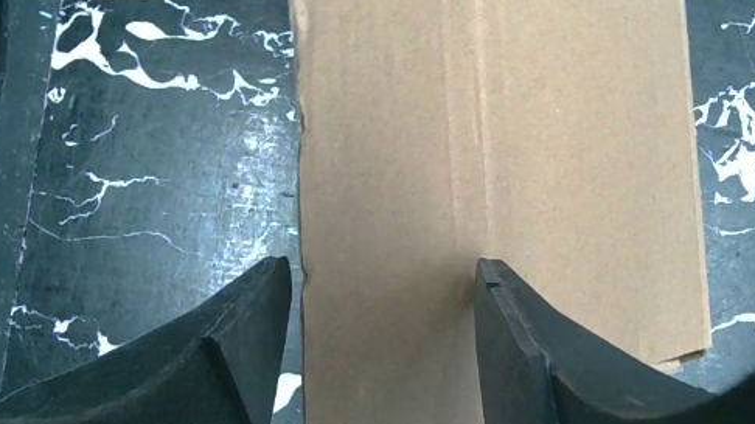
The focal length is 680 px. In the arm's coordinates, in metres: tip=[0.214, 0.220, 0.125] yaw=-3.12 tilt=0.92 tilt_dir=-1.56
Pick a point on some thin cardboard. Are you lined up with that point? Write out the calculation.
Thin cardboard: pixel (491, 16)
Where the gripper would land, going straight down: (377, 271)
Offset right in the picture ≈ 0.028 m
Offset up in the picture ≈ 0.062 m
Picture right, in the arm's axes = (cos(yaw), sin(yaw)) = (cos(-3.12), sin(-3.12)) = (-1.000, -0.022)
Picture up, in the arm's axes = (-sin(yaw), cos(yaw)) = (0.022, -1.000)
Move = offset right × picture right + offset up × picture up = 0.028 × (-1.000, -0.022) + 0.062 × (0.022, -1.000) = (-0.027, -0.063) m
Target = tip + move = (0.214, 0.220) + (-0.027, -0.063) = (0.187, 0.157) m
Distance to move = √((-0.027)² + (-0.063)²) = 0.069 m
Lined up (within 0.02 m)? 0.069 ≥ 0.02, so no
